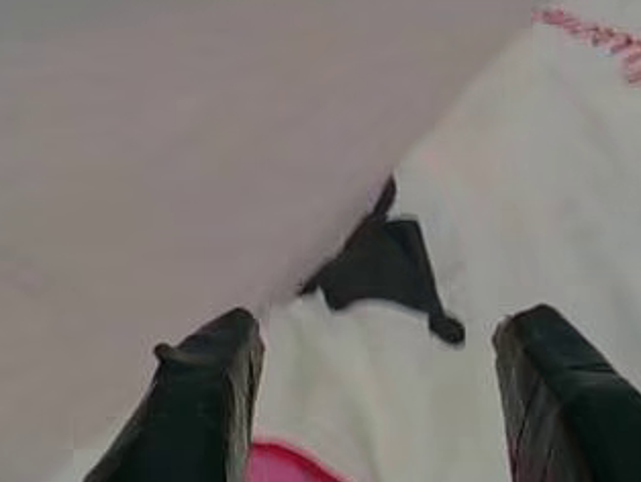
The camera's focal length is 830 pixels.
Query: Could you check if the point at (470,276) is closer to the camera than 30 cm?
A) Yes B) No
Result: B) No
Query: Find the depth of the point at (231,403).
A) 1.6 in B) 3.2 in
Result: B) 3.2 in
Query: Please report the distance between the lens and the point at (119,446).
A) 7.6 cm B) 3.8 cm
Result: A) 7.6 cm
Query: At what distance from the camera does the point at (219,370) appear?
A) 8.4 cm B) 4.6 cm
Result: A) 8.4 cm
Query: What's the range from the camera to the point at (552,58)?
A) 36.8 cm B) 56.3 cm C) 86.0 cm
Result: B) 56.3 cm
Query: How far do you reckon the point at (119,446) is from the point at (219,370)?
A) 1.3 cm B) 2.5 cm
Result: A) 1.3 cm
